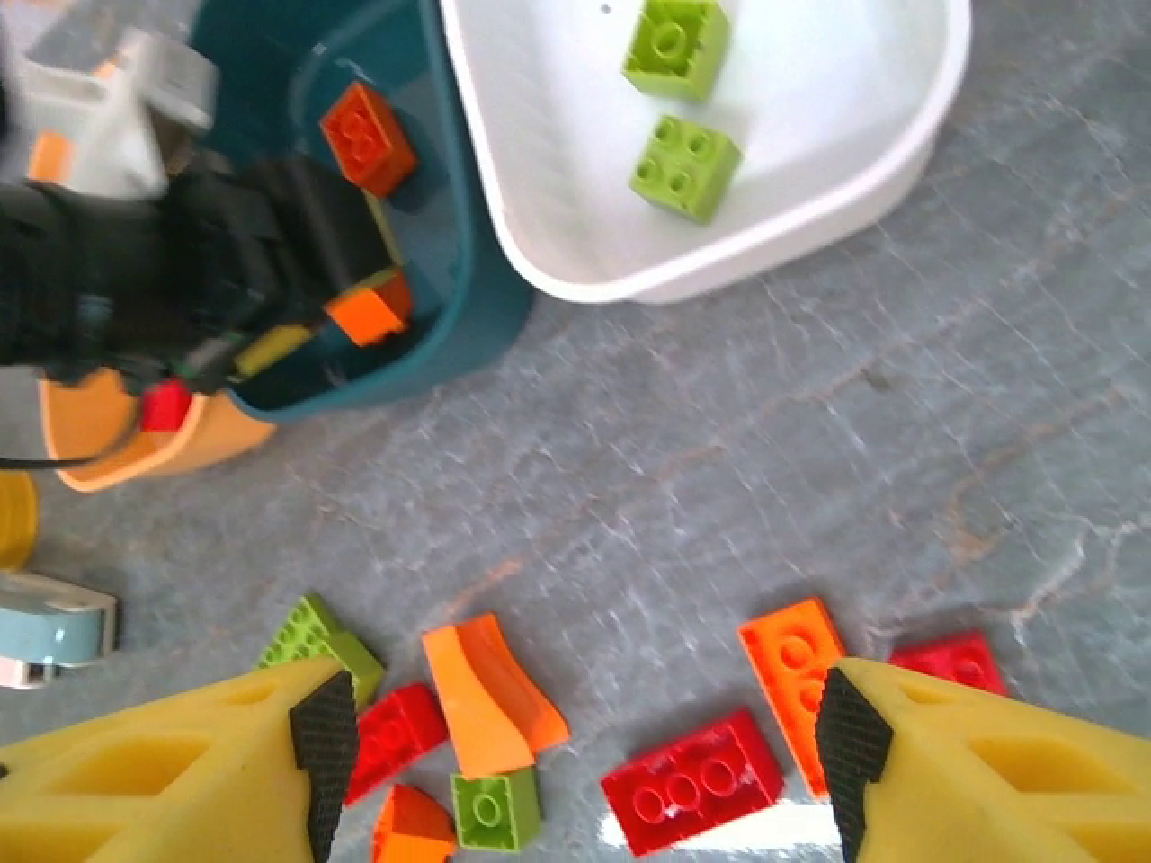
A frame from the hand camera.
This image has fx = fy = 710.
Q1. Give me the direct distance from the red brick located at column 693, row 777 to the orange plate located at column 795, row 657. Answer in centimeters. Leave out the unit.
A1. 6.0

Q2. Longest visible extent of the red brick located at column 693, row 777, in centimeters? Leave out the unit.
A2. 6.7

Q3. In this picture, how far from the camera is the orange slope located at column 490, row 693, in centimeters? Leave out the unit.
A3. 29.7

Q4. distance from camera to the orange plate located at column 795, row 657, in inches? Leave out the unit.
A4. 10.0

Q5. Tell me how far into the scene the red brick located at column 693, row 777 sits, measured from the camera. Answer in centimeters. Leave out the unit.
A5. 26.1

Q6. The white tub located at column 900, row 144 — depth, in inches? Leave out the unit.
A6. 7.7

